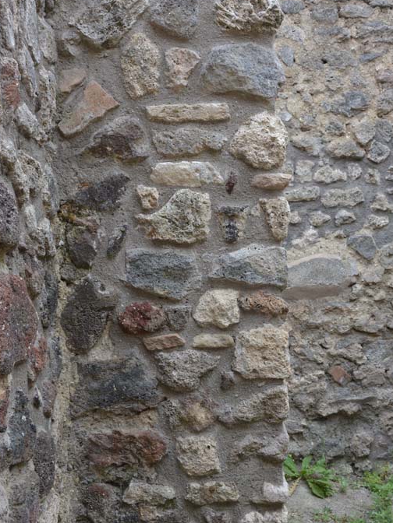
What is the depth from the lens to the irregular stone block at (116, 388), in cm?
158.4
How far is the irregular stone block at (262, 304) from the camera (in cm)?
149.4
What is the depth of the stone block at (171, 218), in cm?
153.5
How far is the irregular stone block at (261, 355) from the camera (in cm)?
156.8
